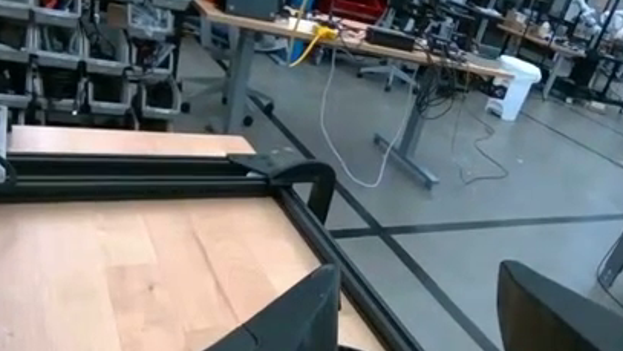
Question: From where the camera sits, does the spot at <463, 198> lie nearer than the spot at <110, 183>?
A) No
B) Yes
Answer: A)

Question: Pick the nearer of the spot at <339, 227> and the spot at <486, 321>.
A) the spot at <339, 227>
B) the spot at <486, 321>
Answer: B)

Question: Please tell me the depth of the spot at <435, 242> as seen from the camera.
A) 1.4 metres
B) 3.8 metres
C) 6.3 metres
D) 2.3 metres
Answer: D)

